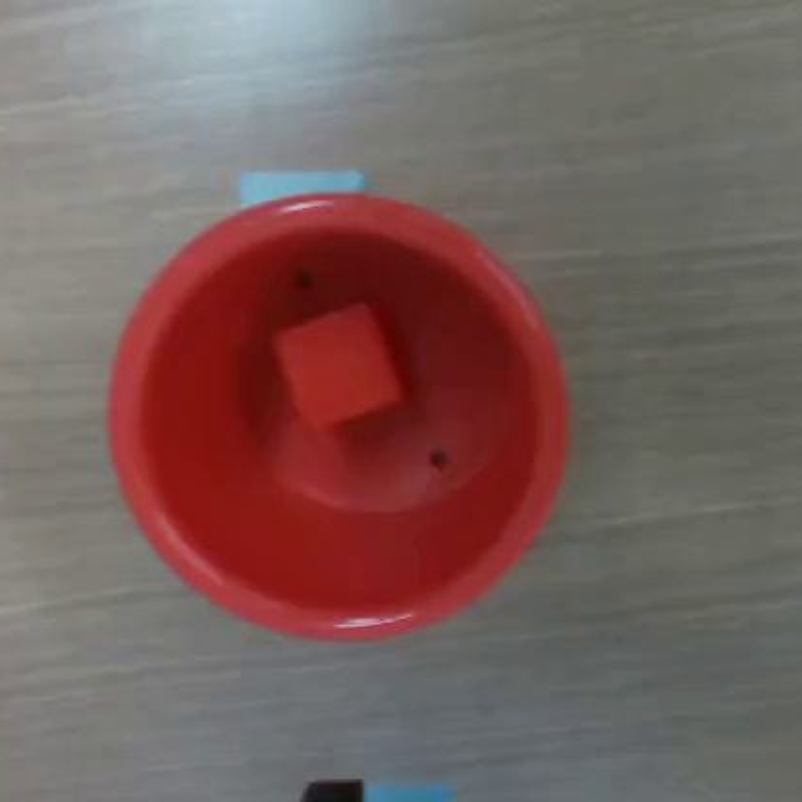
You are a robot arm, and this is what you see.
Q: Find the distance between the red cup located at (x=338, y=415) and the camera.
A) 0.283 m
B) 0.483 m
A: A) 0.283 m
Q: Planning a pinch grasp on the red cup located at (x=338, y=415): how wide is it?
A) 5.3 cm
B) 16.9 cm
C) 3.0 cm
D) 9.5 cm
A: D) 9.5 cm
